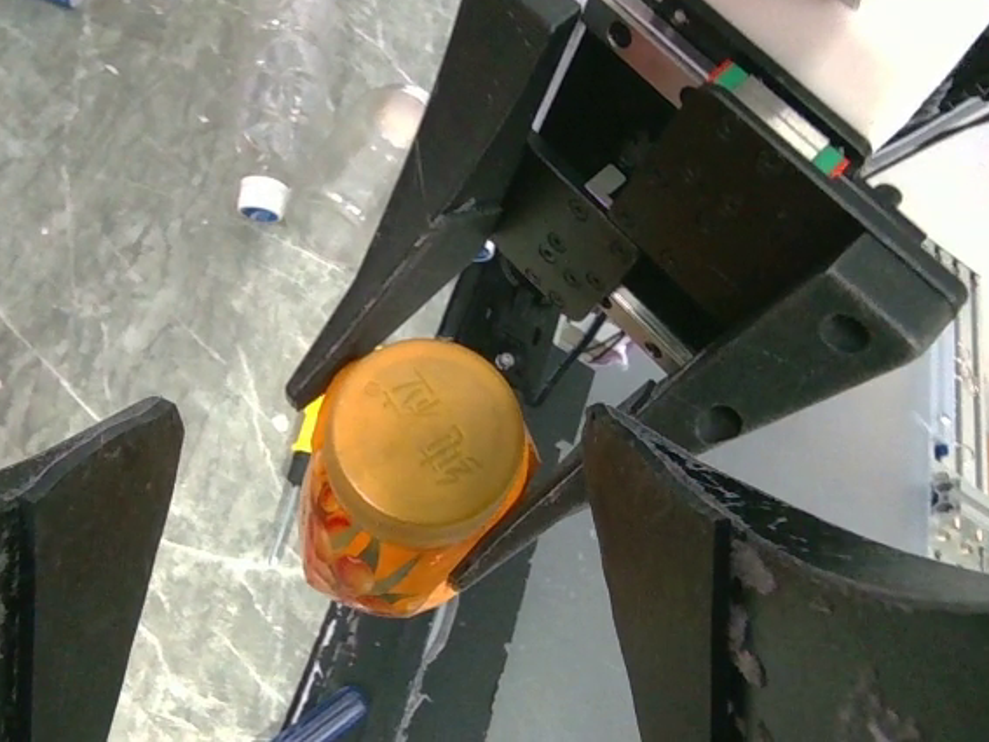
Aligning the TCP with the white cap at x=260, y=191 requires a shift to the left.
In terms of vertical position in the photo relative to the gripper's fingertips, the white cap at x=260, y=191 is further up.
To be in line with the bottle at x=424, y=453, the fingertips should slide 0.9 cm to the right.
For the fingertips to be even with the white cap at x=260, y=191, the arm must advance 29.2 cm.
